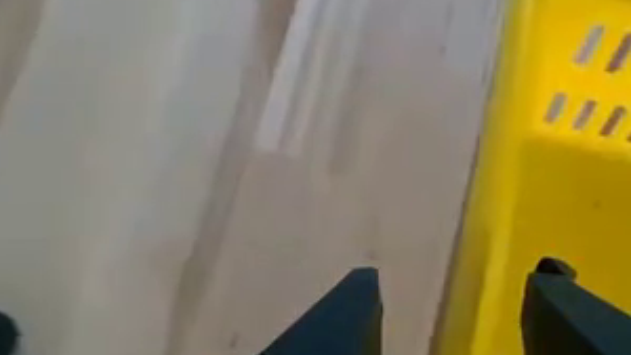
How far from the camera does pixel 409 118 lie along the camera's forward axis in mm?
279

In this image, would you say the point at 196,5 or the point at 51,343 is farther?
the point at 196,5

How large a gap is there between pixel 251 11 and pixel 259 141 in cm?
5.5

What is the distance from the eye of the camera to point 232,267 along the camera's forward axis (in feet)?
0.868

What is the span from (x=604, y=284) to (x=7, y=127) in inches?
8.65

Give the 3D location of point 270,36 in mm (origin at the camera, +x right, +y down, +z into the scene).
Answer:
(-18, -58, 283)

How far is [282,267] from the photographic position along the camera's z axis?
26.5cm

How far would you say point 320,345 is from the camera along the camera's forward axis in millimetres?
76

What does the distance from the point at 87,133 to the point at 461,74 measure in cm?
15.1

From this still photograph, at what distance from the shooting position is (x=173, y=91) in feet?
0.906

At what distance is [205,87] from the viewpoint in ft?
0.910

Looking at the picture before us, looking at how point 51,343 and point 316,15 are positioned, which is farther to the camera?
point 316,15

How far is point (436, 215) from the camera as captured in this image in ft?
0.893

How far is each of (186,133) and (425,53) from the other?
10.3 cm

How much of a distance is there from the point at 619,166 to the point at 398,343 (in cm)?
12.0

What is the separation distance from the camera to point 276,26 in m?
0.284

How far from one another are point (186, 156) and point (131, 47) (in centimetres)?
4.9

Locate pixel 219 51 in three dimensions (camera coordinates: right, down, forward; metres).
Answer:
(-0.038, -0.051, 0.280)

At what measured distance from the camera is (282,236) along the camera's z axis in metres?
0.268

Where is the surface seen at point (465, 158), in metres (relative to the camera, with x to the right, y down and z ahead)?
(0.062, -0.008, 0.277)
